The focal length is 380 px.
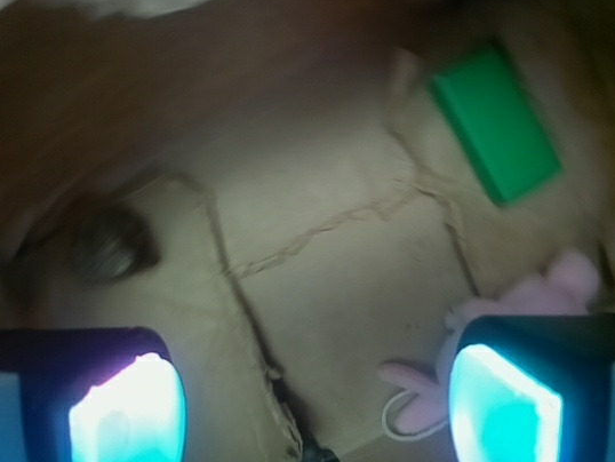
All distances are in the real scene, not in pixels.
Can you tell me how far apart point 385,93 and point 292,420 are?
0.16 m

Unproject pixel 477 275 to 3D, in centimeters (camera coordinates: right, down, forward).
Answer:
(7.9, 2.1, 17.6)

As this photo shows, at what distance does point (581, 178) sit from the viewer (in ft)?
0.55

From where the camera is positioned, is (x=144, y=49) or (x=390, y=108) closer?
(x=144, y=49)

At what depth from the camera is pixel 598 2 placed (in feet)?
0.39

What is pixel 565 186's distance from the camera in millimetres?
171

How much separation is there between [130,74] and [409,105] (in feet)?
0.40

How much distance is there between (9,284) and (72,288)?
0.03m

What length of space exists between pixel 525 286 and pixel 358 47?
5.34 inches

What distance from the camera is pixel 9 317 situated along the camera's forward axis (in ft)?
0.62

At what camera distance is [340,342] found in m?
0.18

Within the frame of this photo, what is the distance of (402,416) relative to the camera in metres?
0.18

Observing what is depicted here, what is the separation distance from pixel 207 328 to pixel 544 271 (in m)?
0.16

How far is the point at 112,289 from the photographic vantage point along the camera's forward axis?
0.19 m

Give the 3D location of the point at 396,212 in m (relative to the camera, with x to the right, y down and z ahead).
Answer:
(0.043, -0.009, 0.183)

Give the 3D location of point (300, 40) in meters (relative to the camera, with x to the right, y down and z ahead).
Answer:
(-0.003, -0.086, 0.167)

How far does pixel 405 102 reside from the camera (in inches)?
6.93

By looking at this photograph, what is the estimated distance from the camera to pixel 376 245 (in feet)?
0.60

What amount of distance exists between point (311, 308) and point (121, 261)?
90 millimetres

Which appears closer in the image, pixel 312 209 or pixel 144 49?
pixel 144 49
